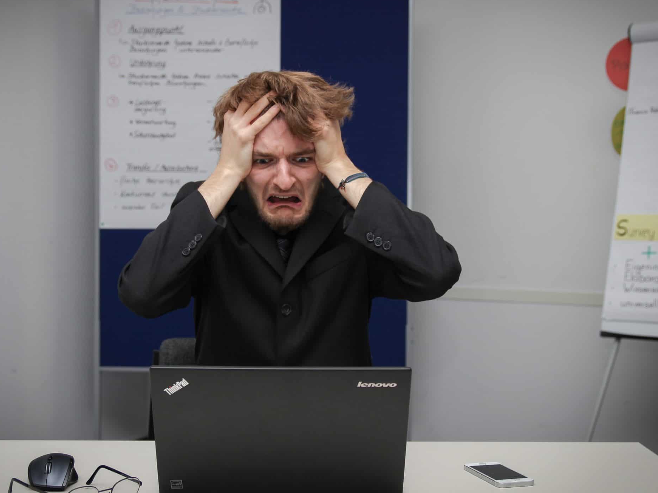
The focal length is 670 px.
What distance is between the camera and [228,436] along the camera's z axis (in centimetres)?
109

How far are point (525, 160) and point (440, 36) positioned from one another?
0.68 metres

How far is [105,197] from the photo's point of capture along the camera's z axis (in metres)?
2.80

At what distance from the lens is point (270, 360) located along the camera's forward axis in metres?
1.70

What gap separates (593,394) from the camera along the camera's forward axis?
3143 mm

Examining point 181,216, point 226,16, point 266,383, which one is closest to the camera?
point 266,383

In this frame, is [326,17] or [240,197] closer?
[240,197]

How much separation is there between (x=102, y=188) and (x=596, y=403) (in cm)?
221

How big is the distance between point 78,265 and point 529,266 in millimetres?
2079

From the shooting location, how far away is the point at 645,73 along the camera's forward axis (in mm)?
2670

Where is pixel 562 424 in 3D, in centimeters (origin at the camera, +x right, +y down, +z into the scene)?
(108, 82, 316)

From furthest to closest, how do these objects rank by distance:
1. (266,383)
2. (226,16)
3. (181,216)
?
1. (226,16)
2. (181,216)
3. (266,383)

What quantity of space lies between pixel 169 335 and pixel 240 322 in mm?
1254

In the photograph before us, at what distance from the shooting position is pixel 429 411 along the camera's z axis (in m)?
3.16

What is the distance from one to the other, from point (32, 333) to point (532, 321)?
232 centimetres

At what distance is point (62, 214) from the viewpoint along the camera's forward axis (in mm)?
3010

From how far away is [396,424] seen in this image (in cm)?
110

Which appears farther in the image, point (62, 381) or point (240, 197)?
point (62, 381)

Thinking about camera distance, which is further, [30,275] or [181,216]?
[30,275]

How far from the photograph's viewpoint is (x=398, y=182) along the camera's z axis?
2830 mm

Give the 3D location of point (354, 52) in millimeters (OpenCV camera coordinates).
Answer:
(105, -819, 2816)

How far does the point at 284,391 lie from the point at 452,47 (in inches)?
93.7

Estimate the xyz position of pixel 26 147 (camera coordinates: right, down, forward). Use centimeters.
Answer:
(-138, -45, 299)
